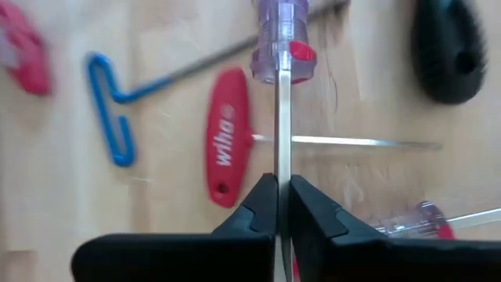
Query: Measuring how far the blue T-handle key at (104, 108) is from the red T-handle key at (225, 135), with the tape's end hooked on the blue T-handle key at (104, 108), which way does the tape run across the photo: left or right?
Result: Right
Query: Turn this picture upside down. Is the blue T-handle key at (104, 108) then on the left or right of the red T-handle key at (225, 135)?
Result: Right
